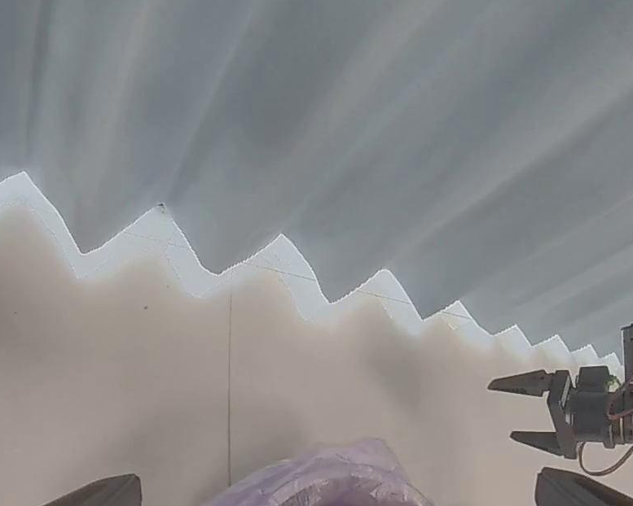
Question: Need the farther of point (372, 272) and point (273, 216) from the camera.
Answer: Point (372, 272) is the farther one.

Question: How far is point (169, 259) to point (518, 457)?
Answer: roughly 77.2 cm

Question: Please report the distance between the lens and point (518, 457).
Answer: Somewhere near 75.9 cm.

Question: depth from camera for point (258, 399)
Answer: Roughly 55.1 cm from the viewpoint.

